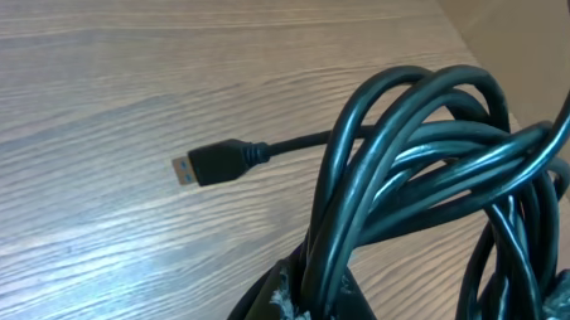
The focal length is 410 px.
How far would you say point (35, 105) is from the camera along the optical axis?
16.77 inches

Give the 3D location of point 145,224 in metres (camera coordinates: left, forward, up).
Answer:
(0.135, 0.416, -0.063)

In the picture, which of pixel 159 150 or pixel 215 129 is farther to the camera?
pixel 215 129

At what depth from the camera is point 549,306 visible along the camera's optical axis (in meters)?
0.110

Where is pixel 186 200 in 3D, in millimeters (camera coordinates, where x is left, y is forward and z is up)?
(102, 440, -42)

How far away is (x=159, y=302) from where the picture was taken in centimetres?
39.1

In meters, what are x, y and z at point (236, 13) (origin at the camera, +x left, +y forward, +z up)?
(0.068, 0.579, 0.208)

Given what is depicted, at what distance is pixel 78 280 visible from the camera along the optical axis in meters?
0.376

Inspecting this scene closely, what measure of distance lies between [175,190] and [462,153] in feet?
1.243

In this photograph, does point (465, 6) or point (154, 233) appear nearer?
point (154, 233)

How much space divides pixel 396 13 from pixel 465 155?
706 mm

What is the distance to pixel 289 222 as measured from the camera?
472 mm

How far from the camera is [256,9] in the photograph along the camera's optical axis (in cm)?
59.6

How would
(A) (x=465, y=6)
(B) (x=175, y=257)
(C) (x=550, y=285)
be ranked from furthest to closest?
(A) (x=465, y=6) → (B) (x=175, y=257) → (C) (x=550, y=285)

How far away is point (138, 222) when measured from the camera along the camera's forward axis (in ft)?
1.358

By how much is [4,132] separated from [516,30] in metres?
0.761

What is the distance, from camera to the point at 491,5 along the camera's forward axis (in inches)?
28.15

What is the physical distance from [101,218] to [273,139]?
8.13 inches

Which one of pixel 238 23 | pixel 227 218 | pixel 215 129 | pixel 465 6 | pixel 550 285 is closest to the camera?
pixel 550 285

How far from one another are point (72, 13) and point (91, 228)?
10.12 inches

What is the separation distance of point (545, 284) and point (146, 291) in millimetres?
353

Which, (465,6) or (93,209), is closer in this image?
(93,209)

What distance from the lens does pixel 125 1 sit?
0.518m
